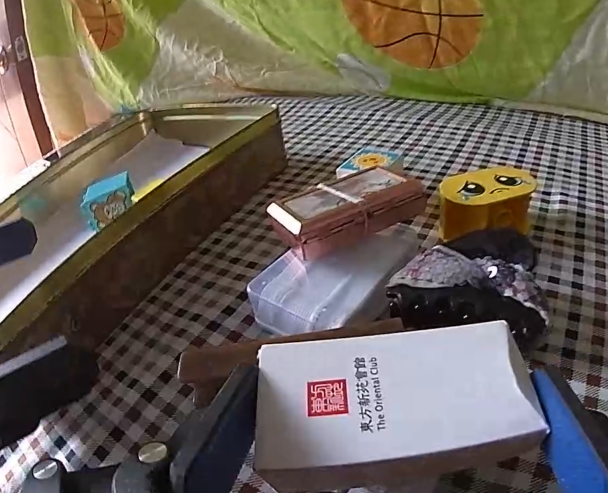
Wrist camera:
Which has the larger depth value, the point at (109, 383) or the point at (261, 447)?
point at (109, 383)
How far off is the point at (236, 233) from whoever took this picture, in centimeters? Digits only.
27.6
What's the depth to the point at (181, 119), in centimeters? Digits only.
40.7
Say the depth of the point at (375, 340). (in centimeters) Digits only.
11.5
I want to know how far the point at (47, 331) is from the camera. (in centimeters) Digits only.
17.9
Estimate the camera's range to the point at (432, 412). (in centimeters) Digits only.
9.4
